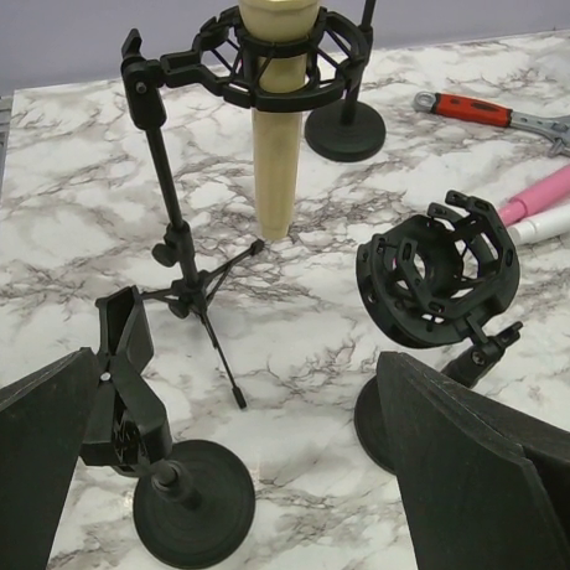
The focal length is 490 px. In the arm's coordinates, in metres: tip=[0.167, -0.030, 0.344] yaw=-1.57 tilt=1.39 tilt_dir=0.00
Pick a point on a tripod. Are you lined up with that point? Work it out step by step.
Tripod: pixel (190, 294)
Going straight down, the gripper lands at: (252, 505)
Gap right in the picture ≈ -0.061 m
Gap up in the picture ≈ 0.182 m
Picture right, in the arm's axes = (cos(yaw), sin(yaw)) = (cos(-1.57), sin(-1.57)) = (0.001, -1.000)
Picture up, in the arm's axes = (-sin(yaw), cos(yaw)) = (1.000, 0.001)
Move = gap right × picture right + gap up × picture up = -0.061 × (0.001, -1.000) + 0.182 × (1.000, 0.001) = (0.182, 0.061) m
New position = tip + move = (0.167, -0.030) + (0.182, 0.061) = (0.349, 0.031) m
Distance to move = √(0.182² + 0.061²) = 0.192 m
Lined up (within 0.02 m)? 0.192 ≥ 0.02, so no
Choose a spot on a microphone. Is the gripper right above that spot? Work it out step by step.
Microphone: pixel (275, 21)
Going straight down, the gripper lands at: (252, 505)
Gap right in the picture ≈ 0.013 m
Gap up in the picture ≈ 0.194 m
Picture right, in the arm's axes = (cos(yaw), sin(yaw)) = (cos(-1.57), sin(-1.57)) = (0.001, -1.000)
Picture up, in the arm's axes = (-sin(yaw), cos(yaw)) = (1.000, 0.001)
Move = gap right × picture right + gap up × picture up = 0.013 × (0.001, -1.000) + 0.194 × (1.000, 0.001) = (0.194, -0.013) m
New position = tip + move = (0.167, -0.030) + (0.194, -0.013) = (0.361, -0.043) m
Distance to move = √(0.194² + (-0.013)²) = 0.194 m
Lined up (within 0.02 m)? 0.194 ≥ 0.02, so no
